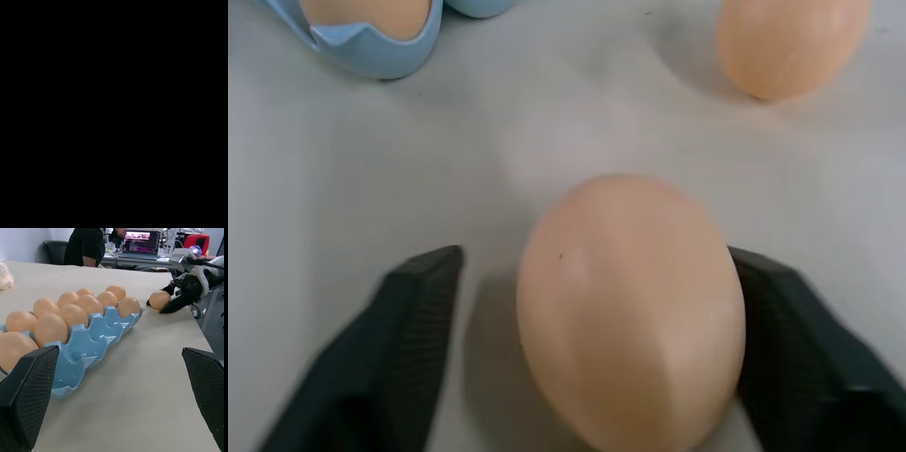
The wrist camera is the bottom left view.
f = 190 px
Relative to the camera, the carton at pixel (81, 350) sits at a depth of 212 millimeters.
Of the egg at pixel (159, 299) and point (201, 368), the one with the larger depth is the egg at pixel (159, 299).
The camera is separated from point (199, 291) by 379 millimeters.
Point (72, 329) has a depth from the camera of 215 millimeters.
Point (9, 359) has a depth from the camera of 167 millimeters.
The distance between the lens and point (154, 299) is 395 millimeters.
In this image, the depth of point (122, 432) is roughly 146 millimeters.
